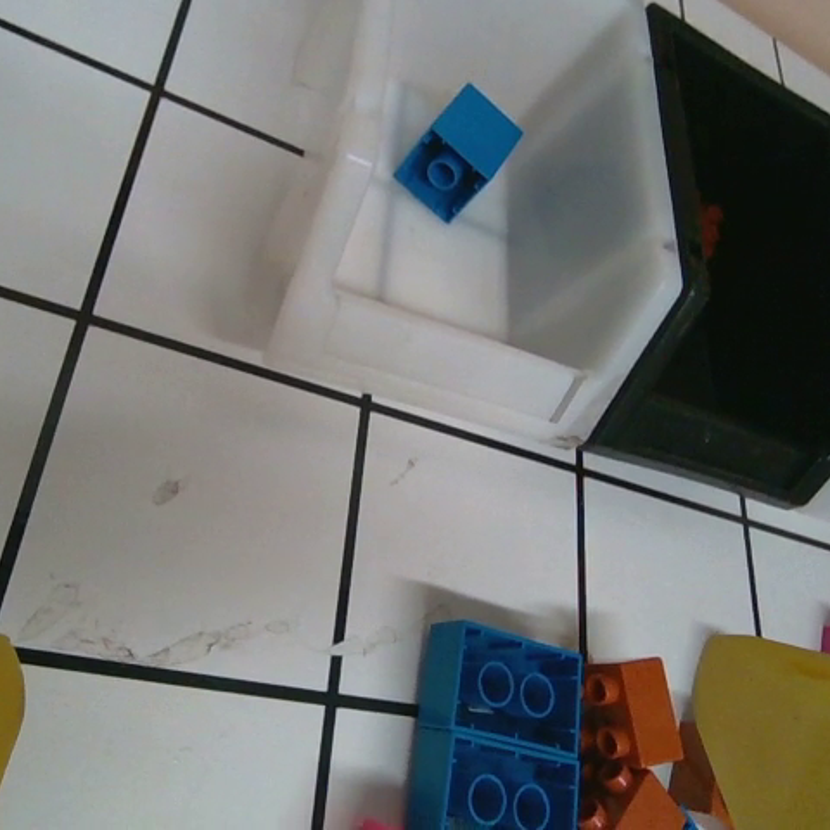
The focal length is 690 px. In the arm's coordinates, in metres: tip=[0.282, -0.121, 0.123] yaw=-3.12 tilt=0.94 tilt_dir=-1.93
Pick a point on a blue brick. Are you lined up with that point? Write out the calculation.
Blue brick: pixel (500, 730)
Spot straight below the gripper: (165, 681)
Gap right in the image ≈ 0.099 m
Gap up in the image ≈ -0.013 m
Image right, in the arm's axes = (cos(yaw), sin(yaw)) = (cos(-3.12), sin(-3.12)) = (-1.000, -0.022)
Image up, in the arm's axes = (-sin(yaw), cos(yaw)) = (0.022, -1.000)
Move = gap right × image right + gap up × image up = 0.099 × (-1.000, -0.022) + (-0.013) × (0.022, -1.000) = (-0.099, 0.011) m
Target = tip + move = (0.282, -0.121) + (-0.099, 0.011) = (0.183, -0.110) m
Distance to move = √((-0.099)² + 0.011²) = 0.100 m
Lined up (within 0.02 m)? 0.100 ≥ 0.02, so no
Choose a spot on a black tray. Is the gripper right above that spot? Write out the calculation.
Black tray: pixel (765, 260)
Spot straight below the gripper: (165, 681)
Gap right in the image ≈ 0.254 m
Gap up in the image ≈ 0.191 m
Image right, in the arm's axes = (cos(yaw), sin(yaw)) = (cos(-3.12), sin(-3.12)) = (-1.000, -0.022)
Image up, in the arm's axes = (-sin(yaw), cos(yaw)) = (0.022, -1.000)
Move = gap right × image right + gap up × image up = 0.254 × (-1.000, -0.022) + 0.191 × (0.022, -1.000) = (-0.250, -0.197) m
Target = tip + move = (0.282, -0.121) + (-0.250, -0.197) = (0.032, -0.318) m
Distance to move = √((-0.250)² + (-0.197)²) = 0.318 m
Lined up (within 0.02 m)? 0.318 ≥ 0.02, so no
